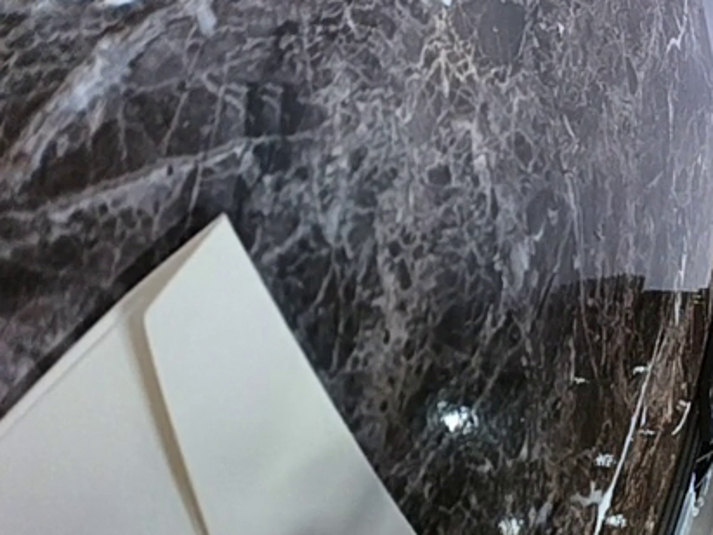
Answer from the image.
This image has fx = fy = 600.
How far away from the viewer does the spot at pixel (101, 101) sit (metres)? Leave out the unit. 0.065
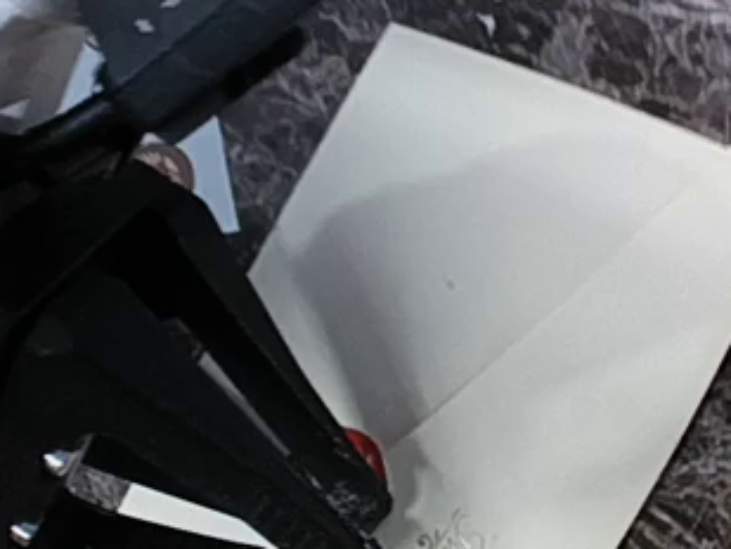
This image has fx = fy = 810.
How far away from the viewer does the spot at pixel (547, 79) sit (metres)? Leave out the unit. 0.180
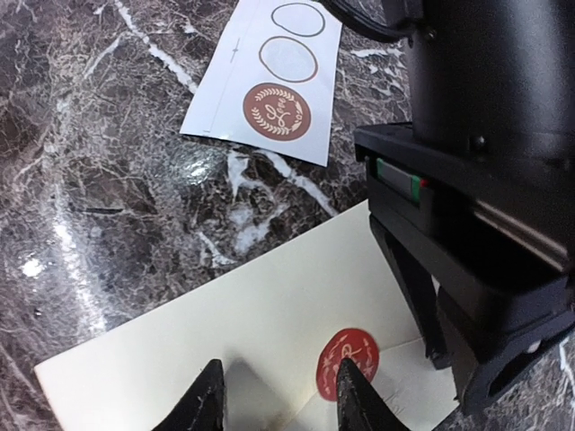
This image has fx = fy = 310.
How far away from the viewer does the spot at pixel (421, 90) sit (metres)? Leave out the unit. 0.062
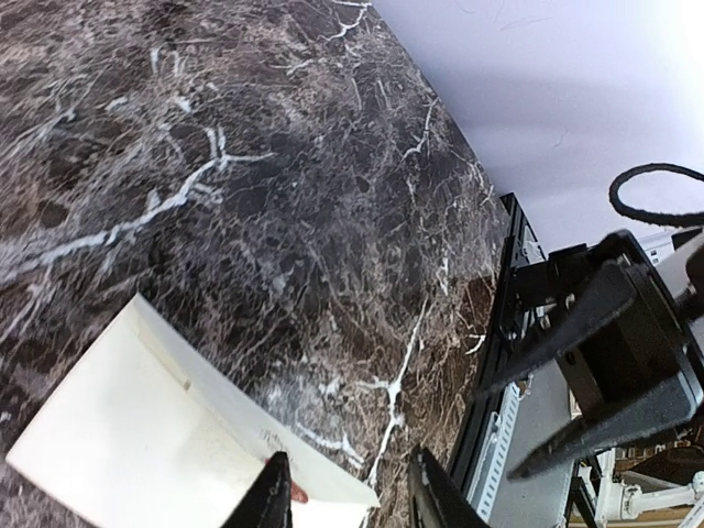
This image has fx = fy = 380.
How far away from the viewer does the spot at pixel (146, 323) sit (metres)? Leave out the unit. 0.175
